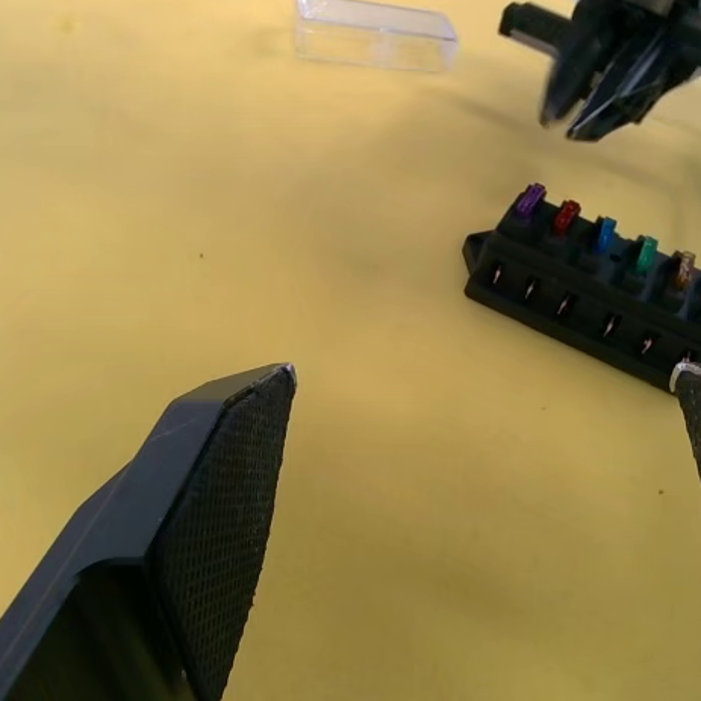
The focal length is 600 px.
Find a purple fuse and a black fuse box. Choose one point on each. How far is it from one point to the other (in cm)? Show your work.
Purple fuse: pixel (535, 193), depth ≈ 23.3 cm
Black fuse box: pixel (621, 300), depth ≈ 22.1 cm
Offset across the image ≈ 5.2 cm
Depth offset = 23.3 - 22.1 = 1.2 cm
Total distance = sqrt(offset across the image^2 + depth offset^2) = sqrt(5.2^2 + 1.2^2) = 5.3 cm
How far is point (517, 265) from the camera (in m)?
0.227
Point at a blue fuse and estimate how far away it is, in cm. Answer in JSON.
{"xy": [607, 224], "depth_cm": 22.7}
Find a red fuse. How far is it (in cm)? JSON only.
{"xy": [568, 212], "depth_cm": 22.3}
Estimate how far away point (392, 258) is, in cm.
25.5
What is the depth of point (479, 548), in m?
0.174
